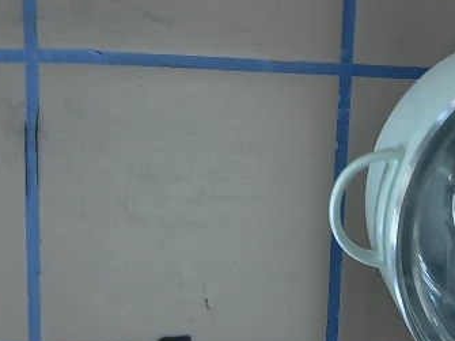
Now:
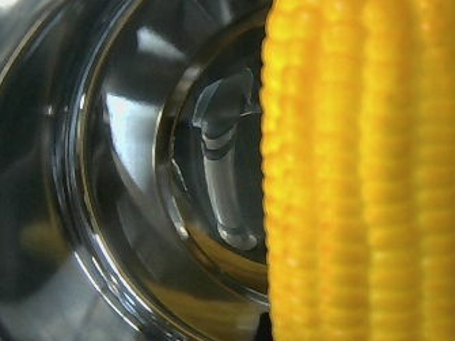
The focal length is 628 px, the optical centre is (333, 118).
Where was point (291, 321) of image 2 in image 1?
moved
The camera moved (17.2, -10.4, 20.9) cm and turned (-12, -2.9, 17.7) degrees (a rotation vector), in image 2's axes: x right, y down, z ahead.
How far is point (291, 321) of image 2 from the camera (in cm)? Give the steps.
Same point in image 1: it moved, so can't triangulate
Depth: about 12.0 cm
